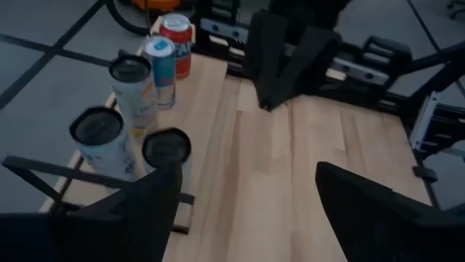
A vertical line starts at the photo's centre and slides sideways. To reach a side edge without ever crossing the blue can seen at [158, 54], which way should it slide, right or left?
right
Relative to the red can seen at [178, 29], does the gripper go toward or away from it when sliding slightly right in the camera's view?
away from
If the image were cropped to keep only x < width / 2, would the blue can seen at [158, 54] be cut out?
no
